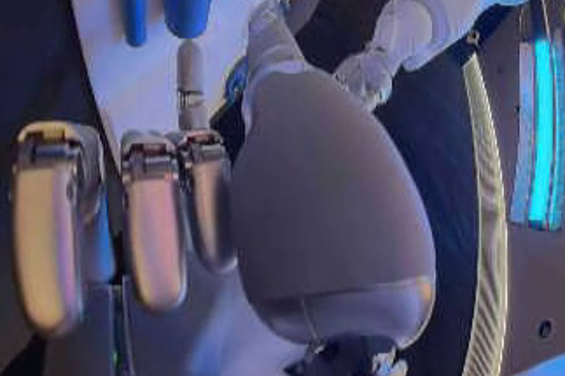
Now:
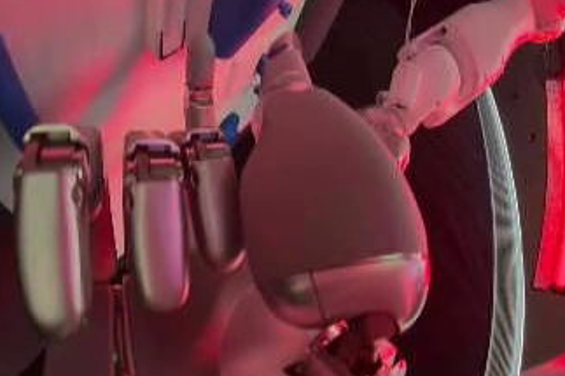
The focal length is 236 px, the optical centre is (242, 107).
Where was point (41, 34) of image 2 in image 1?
out of view
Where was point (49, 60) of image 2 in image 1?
out of view
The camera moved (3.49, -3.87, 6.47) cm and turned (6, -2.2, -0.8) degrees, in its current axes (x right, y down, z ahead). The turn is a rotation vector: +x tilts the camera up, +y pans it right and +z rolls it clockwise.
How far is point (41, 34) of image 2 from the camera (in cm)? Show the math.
In image 1: out of view, so can't triangulate
Estimated depth ≈ 7.7 cm
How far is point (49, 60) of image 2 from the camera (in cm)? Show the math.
In image 1: out of view, so can't triangulate
Estimated depth ≈ 8.6 cm
